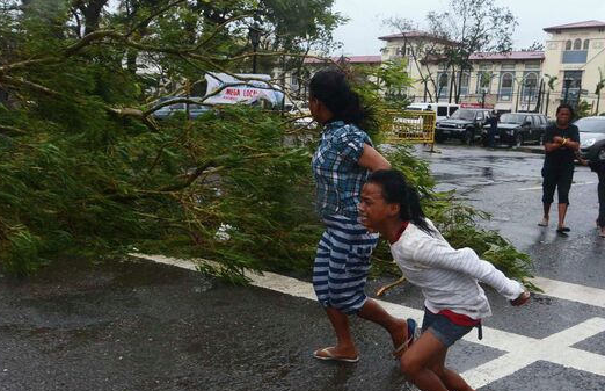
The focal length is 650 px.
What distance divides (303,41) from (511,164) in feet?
41.7

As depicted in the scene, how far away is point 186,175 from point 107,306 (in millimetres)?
1723

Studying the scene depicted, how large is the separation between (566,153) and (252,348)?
19.4 ft

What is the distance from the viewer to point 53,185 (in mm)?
5963

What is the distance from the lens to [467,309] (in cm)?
298

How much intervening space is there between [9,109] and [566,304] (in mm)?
5647

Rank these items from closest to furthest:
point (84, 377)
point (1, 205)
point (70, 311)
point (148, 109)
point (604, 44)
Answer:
point (84, 377)
point (70, 311)
point (1, 205)
point (148, 109)
point (604, 44)

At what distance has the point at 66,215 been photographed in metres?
6.23

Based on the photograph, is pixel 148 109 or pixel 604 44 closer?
pixel 148 109

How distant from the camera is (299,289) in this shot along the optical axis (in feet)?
17.8

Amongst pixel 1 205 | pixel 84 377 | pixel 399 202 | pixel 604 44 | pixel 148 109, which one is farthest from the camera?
pixel 604 44

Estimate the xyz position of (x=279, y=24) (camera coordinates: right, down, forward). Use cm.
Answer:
(-100, -759, 2900)

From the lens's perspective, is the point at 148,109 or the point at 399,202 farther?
the point at 148,109

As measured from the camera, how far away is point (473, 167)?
1830 centimetres

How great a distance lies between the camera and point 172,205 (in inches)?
249

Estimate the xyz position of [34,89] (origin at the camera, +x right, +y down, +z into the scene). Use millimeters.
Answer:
(-2694, -1057, 6539)

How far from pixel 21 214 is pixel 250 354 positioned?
3.00m

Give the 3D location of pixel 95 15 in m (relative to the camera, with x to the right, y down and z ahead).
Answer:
(-2.61, -2.26, 8.23)

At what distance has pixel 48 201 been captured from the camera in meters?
6.01

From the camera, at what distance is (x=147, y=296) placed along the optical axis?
513 centimetres

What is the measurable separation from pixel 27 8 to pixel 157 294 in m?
3.77

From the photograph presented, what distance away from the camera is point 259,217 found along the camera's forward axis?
5.76 meters

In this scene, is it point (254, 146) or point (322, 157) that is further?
point (254, 146)
